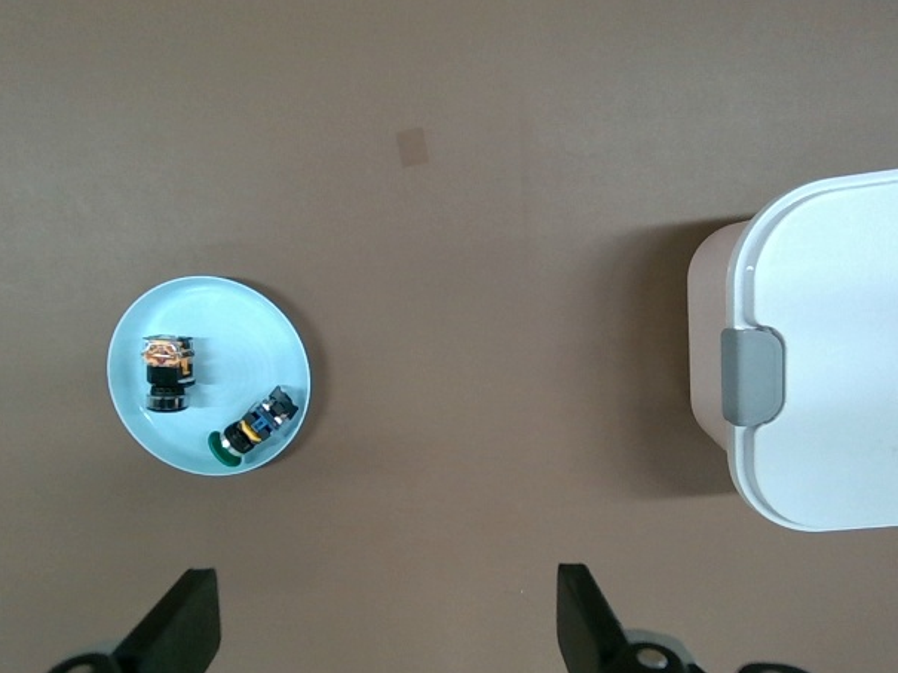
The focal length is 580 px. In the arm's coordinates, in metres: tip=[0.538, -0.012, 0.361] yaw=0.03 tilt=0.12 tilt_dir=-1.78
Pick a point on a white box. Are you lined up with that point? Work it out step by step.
White box: pixel (824, 357)
Going straight down, the gripper lands at: (427, 347)
Gap right in the picture ≈ 0.260 m
Gap up in the picture ≈ 0.017 m
Picture right, in the arm's axes = (cos(yaw), sin(yaw)) = (cos(0.03), sin(0.03)) = (1.000, 0.030)
Picture up, in the arm's axes = (-sin(yaw), cos(yaw)) = (-0.030, 1.000)
Move = gap right × picture right + gap up × picture up = 0.260 × (1.000, 0.030) + 0.017 × (-0.030, 1.000) = (0.259, 0.025) m
Target = tip + move = (0.538, -0.012) + (0.259, 0.025) = (0.797, 0.013) m
Length of the move = √(0.259² + 0.025²) = 0.260 m
Lined up (within 0.02 m)? 0.260 ≥ 0.02, so no
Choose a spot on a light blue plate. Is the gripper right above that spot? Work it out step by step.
Light blue plate: pixel (223, 317)
Going straight down, the gripper lands at: (427, 347)
Gap right in the picture ≈ -0.185 m
Gap up in the picture ≈ 0.032 m
Picture right, in the arm's axes = (cos(yaw), sin(yaw)) = (cos(0.03), sin(0.03)) = (1.000, 0.030)
Picture up, in the arm's axes = (-sin(yaw), cos(yaw)) = (-0.030, 1.000)
Move = gap right × picture right + gap up × picture up = -0.185 × (1.000, 0.030) + 0.032 × (-0.030, 1.000) = (-0.186, 0.026) m
Target = tip + move = (0.538, -0.012) + (-0.186, 0.026) = (0.352, 0.014) m
Length of the move = √((-0.186)² + 0.026²) = 0.188 m
Lined up (within 0.02 m)? 0.188 ≥ 0.02, so no
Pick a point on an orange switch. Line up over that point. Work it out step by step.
Orange switch: pixel (168, 372)
Going straight down, the gripper lands at: (427, 347)
Gap right in the picture ≈ -0.226 m
Gap up in the picture ≈ -0.012 m
Picture right, in the arm's axes = (cos(yaw), sin(yaw)) = (cos(0.03), sin(0.03)) = (1.000, 0.030)
Picture up, in the arm's axes = (-sin(yaw), cos(yaw)) = (-0.030, 1.000)
Move = gap right × picture right + gap up × picture up = -0.226 × (1.000, 0.030) + (-0.012) × (-0.030, 1.000) = (-0.226, -0.019) m
Target = tip + move = (0.538, -0.012) + (-0.226, -0.019) = (0.312, -0.031) m
Length of the move = √((-0.226)² + (-0.019)²) = 0.227 m
Lined up before the move (within 0.02 m)? 0.227 ≥ 0.02, so no
